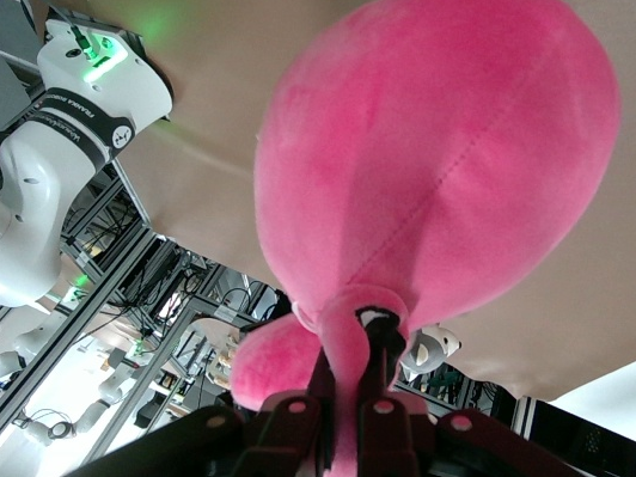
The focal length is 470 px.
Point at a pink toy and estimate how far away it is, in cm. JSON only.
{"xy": [440, 132], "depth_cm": 14.7}
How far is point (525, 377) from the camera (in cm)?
119.2
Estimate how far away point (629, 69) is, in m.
0.45
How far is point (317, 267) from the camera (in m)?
0.15
